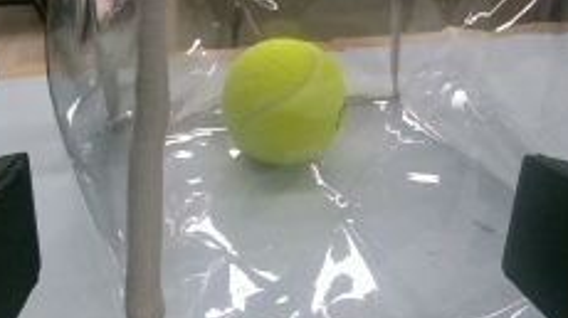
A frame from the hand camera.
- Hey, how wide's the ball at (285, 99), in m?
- Maybe 0.06 meters.
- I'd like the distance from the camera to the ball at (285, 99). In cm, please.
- Approximately 27 centimeters.
